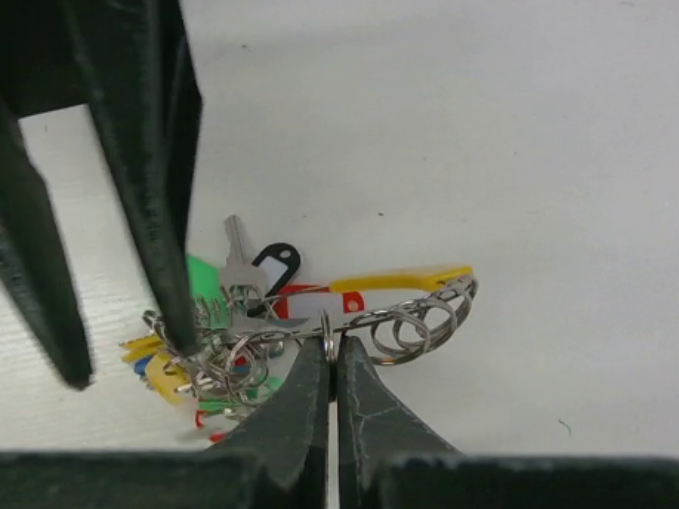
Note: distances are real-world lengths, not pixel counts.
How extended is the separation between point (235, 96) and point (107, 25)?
24.0cm

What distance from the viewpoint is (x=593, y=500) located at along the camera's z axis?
1.23 inches

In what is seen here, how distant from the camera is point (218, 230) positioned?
1.018 feet

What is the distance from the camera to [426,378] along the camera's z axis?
0.30m

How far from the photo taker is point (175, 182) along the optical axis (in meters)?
0.14

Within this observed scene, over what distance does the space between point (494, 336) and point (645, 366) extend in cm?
8.8

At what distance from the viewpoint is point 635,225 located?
0.35 m

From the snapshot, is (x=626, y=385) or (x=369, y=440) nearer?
(x=369, y=440)

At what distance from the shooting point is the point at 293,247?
12.22 inches

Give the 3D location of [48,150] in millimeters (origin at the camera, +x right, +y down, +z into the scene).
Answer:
(-157, -56, 313)

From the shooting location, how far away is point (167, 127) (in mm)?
131

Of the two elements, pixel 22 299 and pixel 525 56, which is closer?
pixel 22 299

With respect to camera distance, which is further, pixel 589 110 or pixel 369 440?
pixel 589 110

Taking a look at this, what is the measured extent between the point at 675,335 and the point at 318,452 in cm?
31.6

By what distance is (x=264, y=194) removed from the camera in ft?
1.05

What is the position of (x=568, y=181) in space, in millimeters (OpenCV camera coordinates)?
(139, -44, 350)

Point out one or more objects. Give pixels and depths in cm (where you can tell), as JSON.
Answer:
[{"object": "keyring", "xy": [403, 321]}, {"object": "keys", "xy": [258, 262], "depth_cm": 30.6}]

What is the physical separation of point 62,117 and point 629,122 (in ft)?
1.12
